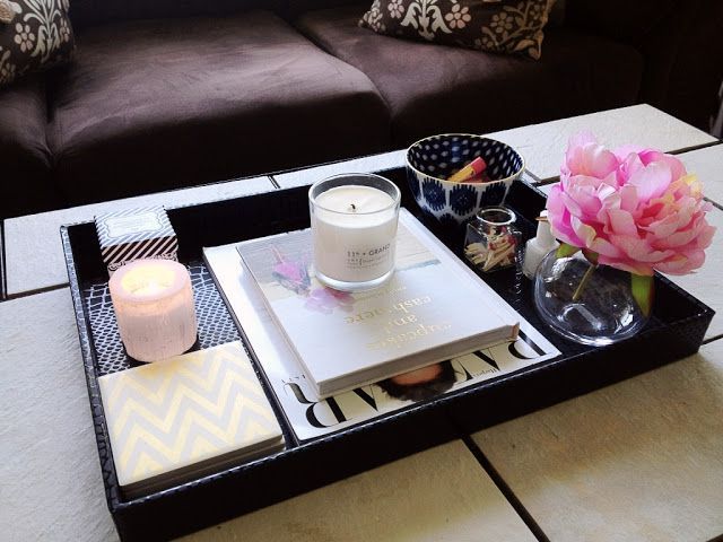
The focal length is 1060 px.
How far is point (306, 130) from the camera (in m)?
1.685
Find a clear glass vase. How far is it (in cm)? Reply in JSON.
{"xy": [586, 300], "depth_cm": 94.9}
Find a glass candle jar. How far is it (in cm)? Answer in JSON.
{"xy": [354, 230], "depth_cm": 93.8}
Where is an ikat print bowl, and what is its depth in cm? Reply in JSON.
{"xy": [447, 163], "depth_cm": 113.6}
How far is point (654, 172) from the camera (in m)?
0.834
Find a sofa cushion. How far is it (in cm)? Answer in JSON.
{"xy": [479, 77], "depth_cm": 177.0}
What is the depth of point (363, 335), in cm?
91.6
